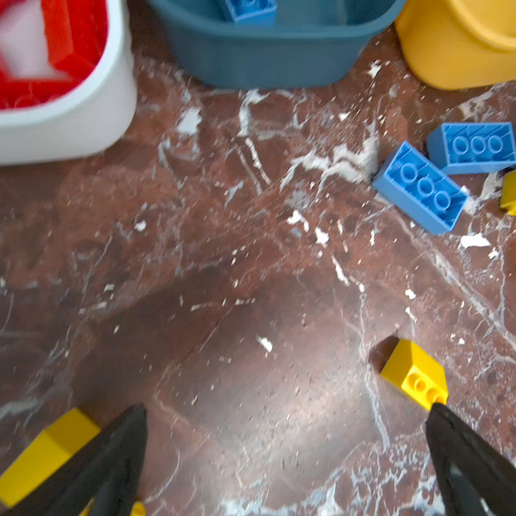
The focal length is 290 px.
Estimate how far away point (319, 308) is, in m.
0.212
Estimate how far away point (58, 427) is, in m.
0.156
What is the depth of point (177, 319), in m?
0.193
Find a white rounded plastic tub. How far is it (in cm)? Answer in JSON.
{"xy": [62, 130], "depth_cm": 14.7}
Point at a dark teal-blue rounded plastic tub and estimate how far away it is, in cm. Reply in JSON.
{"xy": [303, 52], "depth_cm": 17.3}
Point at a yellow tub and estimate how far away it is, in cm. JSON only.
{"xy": [470, 44], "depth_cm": 19.5}
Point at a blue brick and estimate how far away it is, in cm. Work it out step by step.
Location: (413, 183)
Opposite edges: (404, 212), (440, 170)
Apparent size = √((440 - 404)² + (212 - 170)²) = 55 px
True size ≈ 4.0 cm
Distance from the camera = focal length × true size / apparent size = 290 × 4.0 / 55 = 21.1 cm
